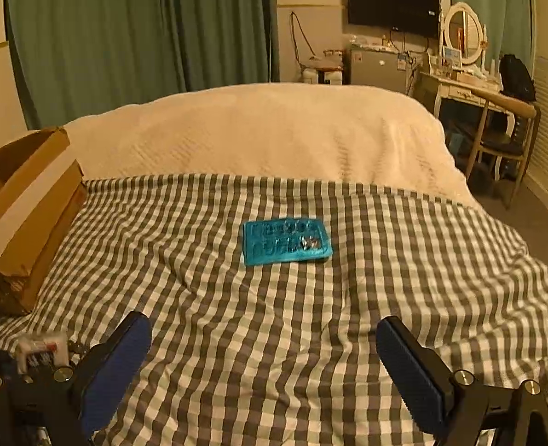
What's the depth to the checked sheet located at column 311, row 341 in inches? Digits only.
8.8
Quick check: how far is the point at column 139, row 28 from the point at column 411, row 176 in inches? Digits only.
82.4
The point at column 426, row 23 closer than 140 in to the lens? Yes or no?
yes
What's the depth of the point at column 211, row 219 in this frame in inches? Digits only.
14.2
